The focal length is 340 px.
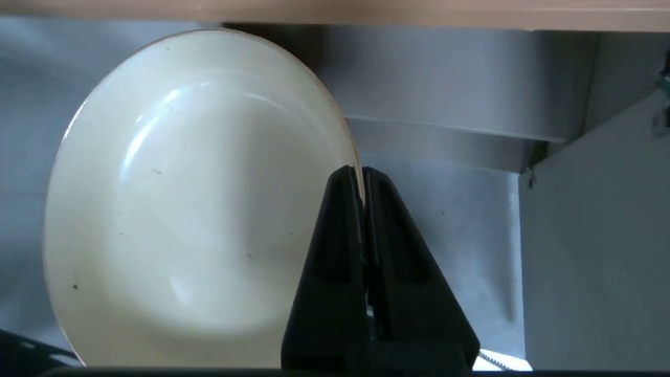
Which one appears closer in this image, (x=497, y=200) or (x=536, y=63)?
(x=536, y=63)

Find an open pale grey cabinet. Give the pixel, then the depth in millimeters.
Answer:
(440,94), 536 millimeters

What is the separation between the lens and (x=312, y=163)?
0.14 meters

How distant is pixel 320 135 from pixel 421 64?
0.47 metres

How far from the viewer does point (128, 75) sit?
0.15 m

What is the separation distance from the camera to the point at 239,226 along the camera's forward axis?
156 millimetres

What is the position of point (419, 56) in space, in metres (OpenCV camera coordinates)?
(0.136, -0.209, 0.550)

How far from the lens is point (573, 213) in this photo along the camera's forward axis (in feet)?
1.42

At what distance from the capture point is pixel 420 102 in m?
0.55

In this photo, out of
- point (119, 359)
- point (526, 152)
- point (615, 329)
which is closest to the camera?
point (119, 359)

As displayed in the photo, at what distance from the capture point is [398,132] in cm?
81.5

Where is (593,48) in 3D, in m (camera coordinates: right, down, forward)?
(0.359, -0.191, 0.476)

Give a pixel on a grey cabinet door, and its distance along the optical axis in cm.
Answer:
(597, 230), 36.3 cm

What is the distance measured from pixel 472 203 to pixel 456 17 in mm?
771

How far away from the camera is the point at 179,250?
158 mm

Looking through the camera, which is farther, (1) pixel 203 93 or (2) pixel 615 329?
(2) pixel 615 329

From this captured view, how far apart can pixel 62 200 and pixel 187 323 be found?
75 millimetres

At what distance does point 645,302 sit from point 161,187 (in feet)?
1.21

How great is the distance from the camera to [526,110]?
0.49 meters
